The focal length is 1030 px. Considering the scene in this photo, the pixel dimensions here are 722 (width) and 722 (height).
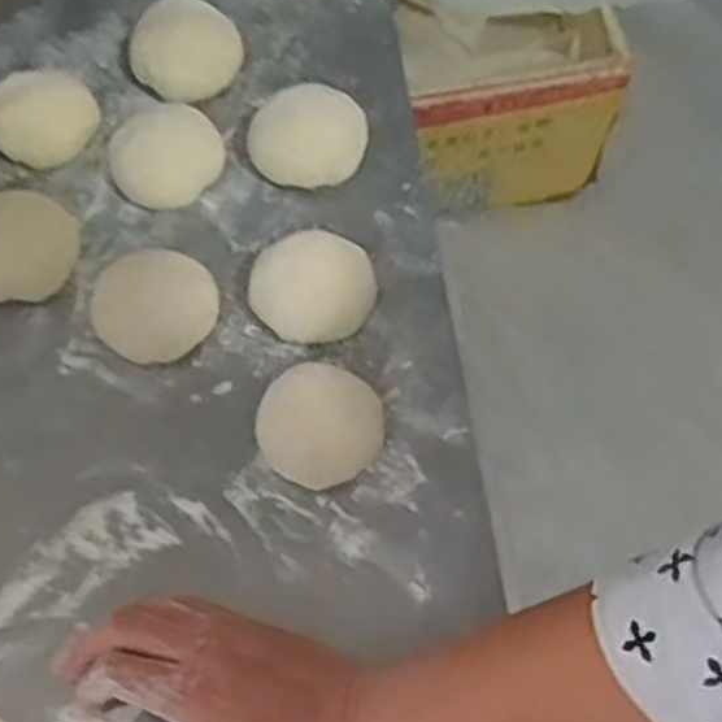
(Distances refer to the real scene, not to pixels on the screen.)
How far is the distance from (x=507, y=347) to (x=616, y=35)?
487mm

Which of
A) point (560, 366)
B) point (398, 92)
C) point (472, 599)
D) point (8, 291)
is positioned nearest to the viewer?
point (472, 599)

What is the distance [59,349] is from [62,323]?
0.73 inches

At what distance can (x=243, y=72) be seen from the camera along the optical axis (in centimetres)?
68.0

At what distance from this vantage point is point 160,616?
46.7cm

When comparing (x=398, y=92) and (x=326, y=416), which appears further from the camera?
(x=398, y=92)

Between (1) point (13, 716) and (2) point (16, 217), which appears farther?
(2) point (16, 217)

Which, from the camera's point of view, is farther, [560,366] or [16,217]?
[560,366]

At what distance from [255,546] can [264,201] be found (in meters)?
0.22

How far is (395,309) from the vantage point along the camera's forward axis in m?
0.60

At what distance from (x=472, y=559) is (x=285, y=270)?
18.8cm

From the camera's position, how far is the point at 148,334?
0.56m

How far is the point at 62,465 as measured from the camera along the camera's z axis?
1.794 feet

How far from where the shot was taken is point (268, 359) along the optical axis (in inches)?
22.91

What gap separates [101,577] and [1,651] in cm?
6.0

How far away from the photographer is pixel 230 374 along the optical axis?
579 mm

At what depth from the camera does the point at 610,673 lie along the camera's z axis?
0.38 m

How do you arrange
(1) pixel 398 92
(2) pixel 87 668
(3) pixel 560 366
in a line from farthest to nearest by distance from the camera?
1. (3) pixel 560 366
2. (1) pixel 398 92
3. (2) pixel 87 668

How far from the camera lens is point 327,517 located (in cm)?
53.7

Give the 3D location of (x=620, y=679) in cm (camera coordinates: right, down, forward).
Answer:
(9.5, 11.8, 37.7)

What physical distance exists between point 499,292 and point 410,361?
42.79 inches

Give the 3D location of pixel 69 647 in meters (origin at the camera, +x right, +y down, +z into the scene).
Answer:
(-0.140, 0.137, 0.481)

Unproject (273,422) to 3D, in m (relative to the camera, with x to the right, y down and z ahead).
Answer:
(-0.046, 0.032, 0.530)
